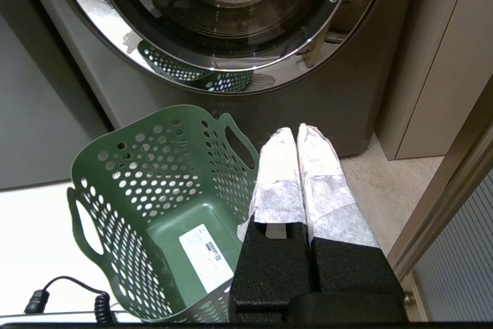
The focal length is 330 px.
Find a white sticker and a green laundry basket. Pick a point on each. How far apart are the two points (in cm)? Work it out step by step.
White sticker: pixel (206, 258), depth: about 74.0 cm
Green laundry basket: pixel (164, 179), depth: about 74.1 cm
Difference in the image plane: about 20.3 cm
Depth difference = 74.1 - 74.0 = 0.1 cm
Straight-line distance = sqrt(difference in the image plane^2 + depth difference^2) = sqrt(20.3^2 + 0.1^2) = 20.3 cm
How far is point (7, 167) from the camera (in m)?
0.833
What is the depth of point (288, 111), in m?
0.737
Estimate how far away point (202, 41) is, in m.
0.591
